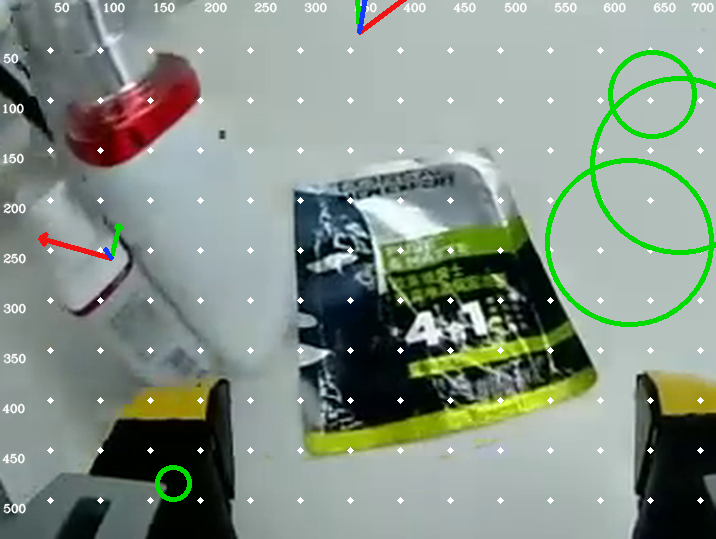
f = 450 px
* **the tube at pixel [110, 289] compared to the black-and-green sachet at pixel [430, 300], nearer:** the tube
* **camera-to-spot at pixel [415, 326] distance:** 19.2 cm
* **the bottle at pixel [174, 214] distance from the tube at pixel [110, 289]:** 3.6 cm
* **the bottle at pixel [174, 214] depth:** 12.3 cm
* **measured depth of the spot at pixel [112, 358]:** 20.9 cm
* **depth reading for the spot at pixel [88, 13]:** 8.3 cm
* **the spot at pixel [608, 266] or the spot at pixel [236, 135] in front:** the spot at pixel [608, 266]
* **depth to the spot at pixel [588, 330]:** 17.7 cm
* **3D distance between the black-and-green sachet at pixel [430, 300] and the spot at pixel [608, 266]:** 8.8 cm
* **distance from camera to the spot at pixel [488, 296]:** 19.4 cm
